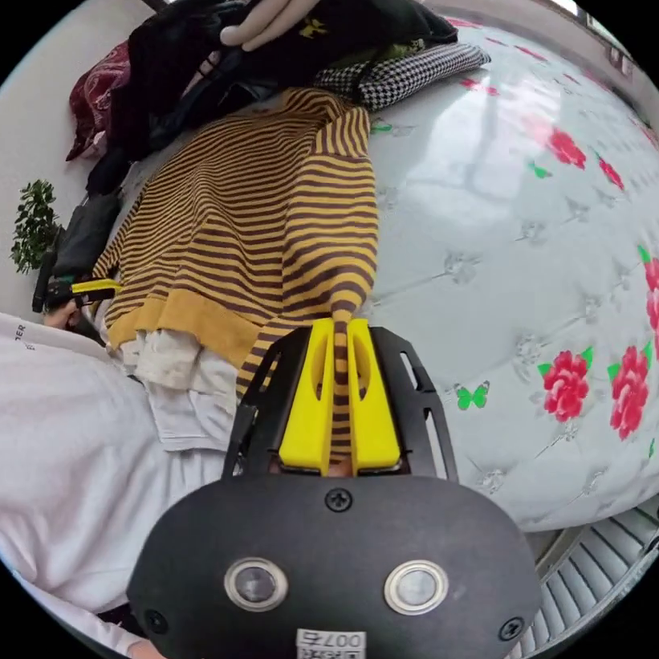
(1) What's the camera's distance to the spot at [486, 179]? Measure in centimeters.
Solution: Roughly 16.5 centimeters.
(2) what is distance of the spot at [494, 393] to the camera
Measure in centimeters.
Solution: Looks like 14.7 centimeters.
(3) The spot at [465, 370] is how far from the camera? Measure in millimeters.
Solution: I'd say 157 millimeters.
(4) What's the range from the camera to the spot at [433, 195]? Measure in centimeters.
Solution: Approximately 18.0 centimeters.
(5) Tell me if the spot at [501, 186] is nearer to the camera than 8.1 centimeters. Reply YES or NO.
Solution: NO.
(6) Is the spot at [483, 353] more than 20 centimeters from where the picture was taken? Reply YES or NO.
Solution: NO.
